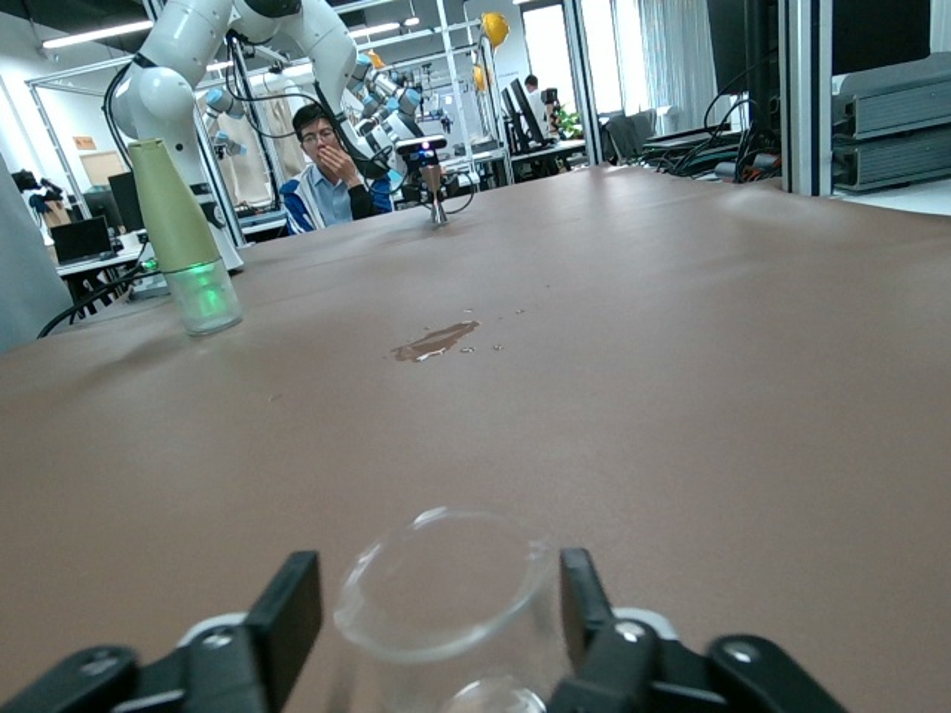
<question>For the tall olive-green bottle at 176,226, is its width over 20 centimetres? Reply YES or NO.</question>
<answer>NO.</answer>
<question>How much does the tall olive-green bottle at 176,226 measure along its longest side? Write numbers in words.</question>
<answer>Twenty-three centimetres.</answer>
<question>nearer the camera? the small wet spill at 437,342 or the cup at 450,600</question>
<answer>The cup.</answer>
<question>need distance the small wet spill at 437,342 to the tall olive-green bottle at 176,226
Write numbers in words.</question>
<answer>Thirty-nine centimetres.</answer>
